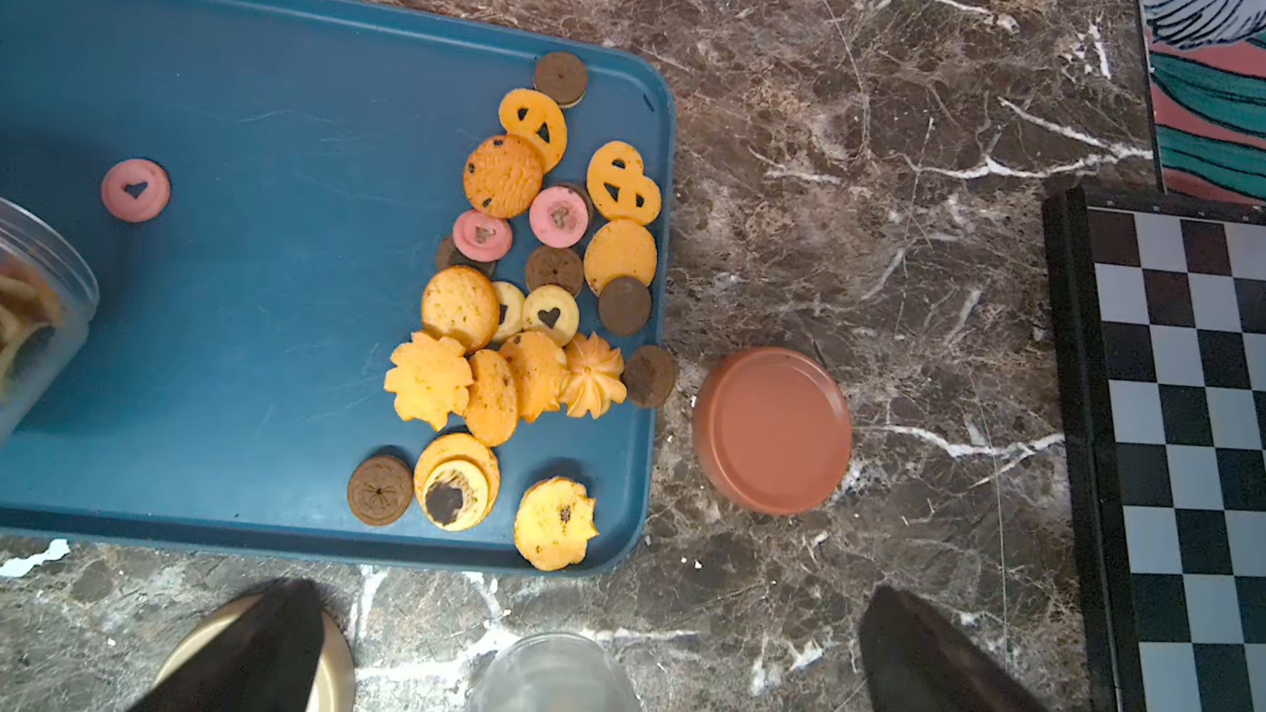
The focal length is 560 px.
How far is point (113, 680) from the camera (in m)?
0.253
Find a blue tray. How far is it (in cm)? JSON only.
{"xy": [309, 108], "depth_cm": 30.7}
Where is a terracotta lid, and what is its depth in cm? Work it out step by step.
Pixel: (772, 421)
Edge pixels: (694, 431), (851, 431)
Span in pixels = 851 - 694 = 157 px
True span ≈ 8.5 cm
Distance = focal length · true span / span in pixels = 560 · 8.5 / 157 = 30.3 cm
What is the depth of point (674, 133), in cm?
32.4
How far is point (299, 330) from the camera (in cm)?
28.5
